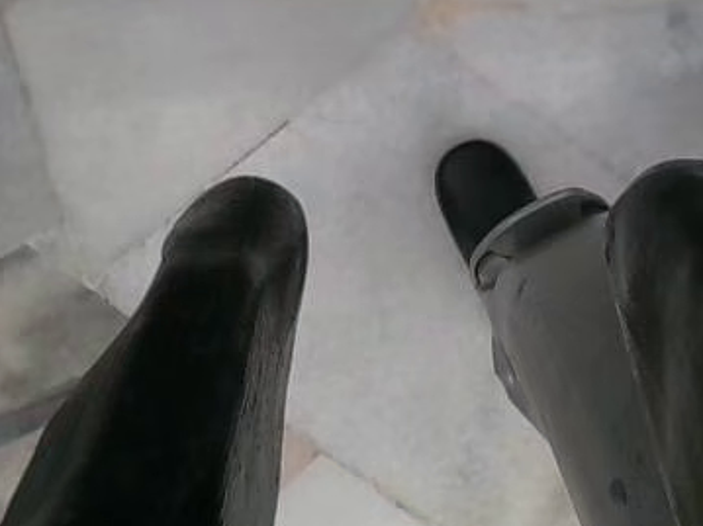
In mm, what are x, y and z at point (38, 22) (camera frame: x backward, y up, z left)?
(-592, 188, 245)

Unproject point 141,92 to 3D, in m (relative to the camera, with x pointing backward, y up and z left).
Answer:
(-0.595, 0.133, 0.163)

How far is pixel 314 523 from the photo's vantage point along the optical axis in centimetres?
65.1

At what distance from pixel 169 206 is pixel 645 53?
1.262 ft

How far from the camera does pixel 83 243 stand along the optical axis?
0.62 meters

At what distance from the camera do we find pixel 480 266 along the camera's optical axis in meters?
0.31

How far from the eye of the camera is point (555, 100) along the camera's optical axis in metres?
0.57

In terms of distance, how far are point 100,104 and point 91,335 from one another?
0.607 ft

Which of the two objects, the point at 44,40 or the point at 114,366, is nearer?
the point at 114,366

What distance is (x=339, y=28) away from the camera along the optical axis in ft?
1.88

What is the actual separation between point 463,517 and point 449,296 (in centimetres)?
18.1

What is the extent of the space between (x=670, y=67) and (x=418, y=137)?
0.20m

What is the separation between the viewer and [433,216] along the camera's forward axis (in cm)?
59.4

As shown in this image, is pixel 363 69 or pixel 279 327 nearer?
pixel 279 327

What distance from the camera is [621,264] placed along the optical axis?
3.80 inches

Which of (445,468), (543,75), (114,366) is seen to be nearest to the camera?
(114,366)

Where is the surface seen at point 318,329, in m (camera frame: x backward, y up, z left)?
(-0.618, -0.051, 0.027)

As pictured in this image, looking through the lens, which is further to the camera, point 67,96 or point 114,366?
point 67,96

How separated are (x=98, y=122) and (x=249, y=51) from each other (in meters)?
0.13

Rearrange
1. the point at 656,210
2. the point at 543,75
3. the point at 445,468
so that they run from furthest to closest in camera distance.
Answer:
the point at 445,468, the point at 543,75, the point at 656,210

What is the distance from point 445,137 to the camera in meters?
0.58

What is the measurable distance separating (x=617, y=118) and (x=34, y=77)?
453mm

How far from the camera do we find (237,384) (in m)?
0.07
